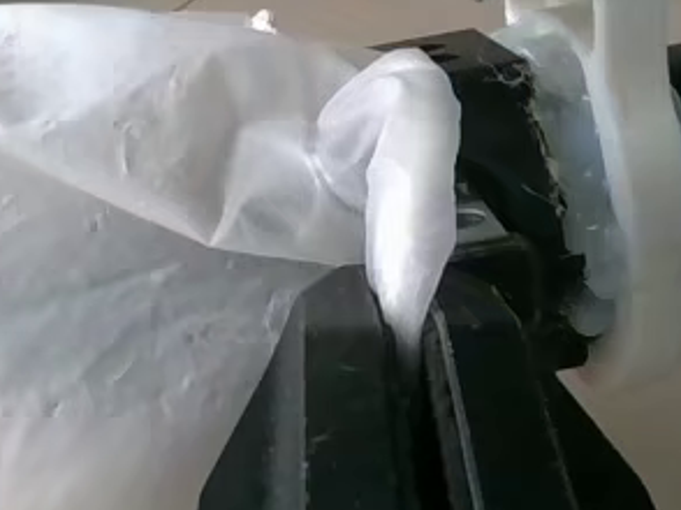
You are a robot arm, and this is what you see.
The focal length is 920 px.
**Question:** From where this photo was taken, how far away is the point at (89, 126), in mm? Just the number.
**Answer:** 101

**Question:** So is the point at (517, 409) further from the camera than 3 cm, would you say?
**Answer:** Yes.

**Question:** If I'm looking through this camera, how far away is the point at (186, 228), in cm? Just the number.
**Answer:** 10.3

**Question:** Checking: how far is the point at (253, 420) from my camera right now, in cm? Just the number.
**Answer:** 7.0

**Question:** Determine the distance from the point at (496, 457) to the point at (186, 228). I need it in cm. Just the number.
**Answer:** 5.1

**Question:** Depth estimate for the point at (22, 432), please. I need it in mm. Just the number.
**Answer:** 95

